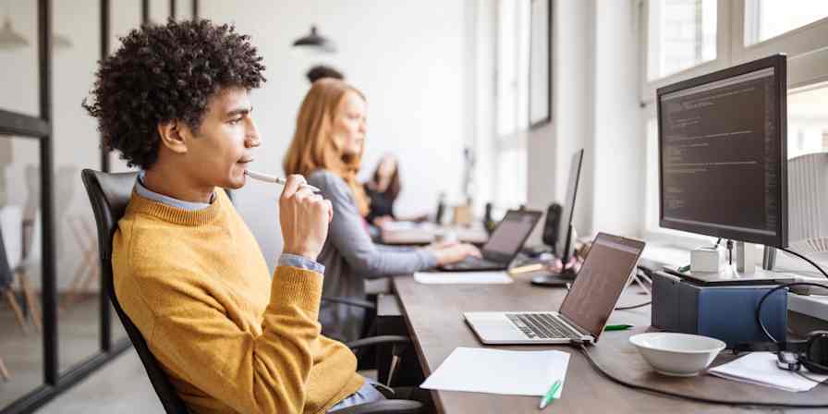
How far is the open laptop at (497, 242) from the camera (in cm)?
248.8
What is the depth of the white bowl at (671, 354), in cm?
105.9
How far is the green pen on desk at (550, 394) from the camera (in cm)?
96.3
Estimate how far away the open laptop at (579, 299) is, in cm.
138.9
